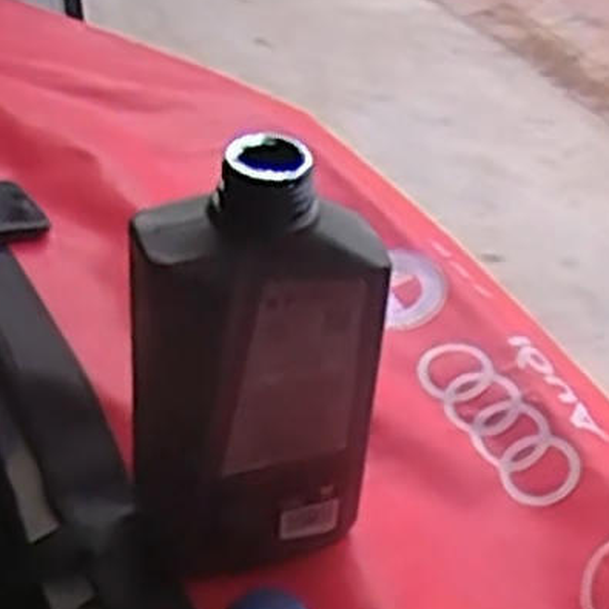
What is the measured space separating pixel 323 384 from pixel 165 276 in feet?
0.33

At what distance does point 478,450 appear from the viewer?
28.01 inches

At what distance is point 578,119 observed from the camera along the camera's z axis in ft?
2.27

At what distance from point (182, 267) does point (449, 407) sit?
30.1 cm

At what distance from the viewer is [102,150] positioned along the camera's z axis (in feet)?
2.84

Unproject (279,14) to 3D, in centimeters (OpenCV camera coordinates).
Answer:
(-1.2, -14.7, 60.4)

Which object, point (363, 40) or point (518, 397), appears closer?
point (363, 40)

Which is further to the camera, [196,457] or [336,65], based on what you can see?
[336,65]

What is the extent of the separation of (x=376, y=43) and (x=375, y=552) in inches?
10.84

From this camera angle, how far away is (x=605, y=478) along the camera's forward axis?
2.283ft

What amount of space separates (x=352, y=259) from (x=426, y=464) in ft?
0.75

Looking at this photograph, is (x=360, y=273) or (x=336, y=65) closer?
(x=360, y=273)

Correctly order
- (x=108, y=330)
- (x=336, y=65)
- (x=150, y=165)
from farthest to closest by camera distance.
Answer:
(x=150, y=165) > (x=108, y=330) > (x=336, y=65)

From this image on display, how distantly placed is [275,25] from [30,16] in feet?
1.44

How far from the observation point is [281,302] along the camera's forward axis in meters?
0.51

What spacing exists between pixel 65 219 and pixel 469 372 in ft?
0.95

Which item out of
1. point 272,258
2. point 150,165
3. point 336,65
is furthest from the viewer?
point 150,165

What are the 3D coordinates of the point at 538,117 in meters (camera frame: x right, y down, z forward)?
(0.137, -0.109, 0.686)

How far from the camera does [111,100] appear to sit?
897 millimetres

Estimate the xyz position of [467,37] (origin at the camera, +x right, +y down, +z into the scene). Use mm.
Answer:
(91, -149, 658)

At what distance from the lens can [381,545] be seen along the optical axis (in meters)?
0.64

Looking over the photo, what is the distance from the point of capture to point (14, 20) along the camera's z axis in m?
0.97

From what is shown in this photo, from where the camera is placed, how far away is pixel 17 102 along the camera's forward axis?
2.953 ft
